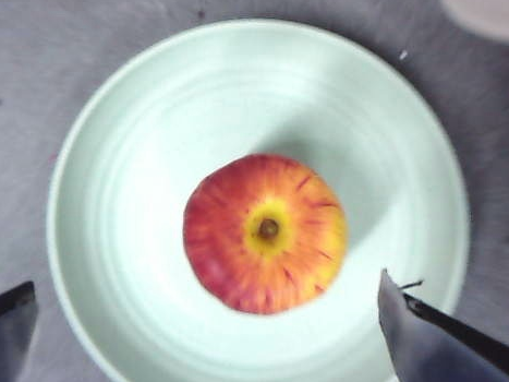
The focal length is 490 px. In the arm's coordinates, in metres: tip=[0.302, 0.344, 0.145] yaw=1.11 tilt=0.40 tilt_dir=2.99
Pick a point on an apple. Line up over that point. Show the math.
Apple: at (266, 233)
Where the gripper would land: (230, 269)
Error right in the image ≈ 0.014 m
Error up in the image ≈ 0.015 m
Image right, in the arm's axes = (cos(yaw), sin(yaw)) = (cos(1.11), sin(1.11)) = (0.445, 0.896)
Image up, in the arm's axes = (-sin(yaw), cos(yaw)) = (-0.896, 0.445)
Move = error right * image right + error up * image up = 0.014 * (0.445, 0.896) + 0.015 * (-0.896, 0.445) = (-0.007, 0.019) m
Goal = tip + move = (0.302, 0.344) + (-0.007, 0.019) = (0.295, 0.363) m
Distance to move = sqrt((-0.007)^2 + 0.019^2) = 0.02025 m
Lined up to begin with (within 0.02 m)? 0.02025 >= 0.02, so no
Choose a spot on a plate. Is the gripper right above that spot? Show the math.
Plate: at (138, 148)
Where the gripper would land: (230, 269)
Error right in the image ≈ -0.054 m
Error up in the image ≈ 0.054 m
Image right, in the arm's axes = (cos(yaw), sin(yaw)) = (cos(1.11), sin(1.11)) = (0.445, 0.896)
Image up, in the arm's axes = (-sin(yaw), cos(yaw)) = (-0.896, 0.445)
Move = error right * image right + error up * image up = -0.054 * (0.445, 0.896) + 0.054 * (-0.896, 0.445) = (-0.072, -0.024) m
Goal = tip + move = (0.302, 0.344) + (-0.072, -0.024) = (0.230, 0.320) m
Distance to move = sqrt((-0.072)^2 + (-0.024)^2) = 0.076 m
Lined up (within 0.02 m)? 0.076 >= 0.02, so no
